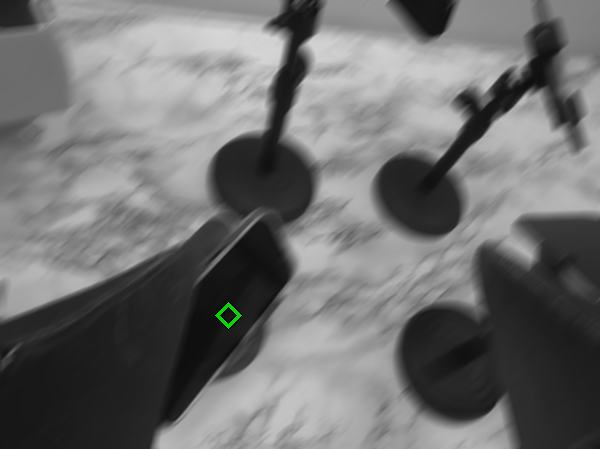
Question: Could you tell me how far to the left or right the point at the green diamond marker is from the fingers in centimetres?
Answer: 8.5 left

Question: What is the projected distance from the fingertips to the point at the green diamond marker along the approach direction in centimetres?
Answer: 6.6

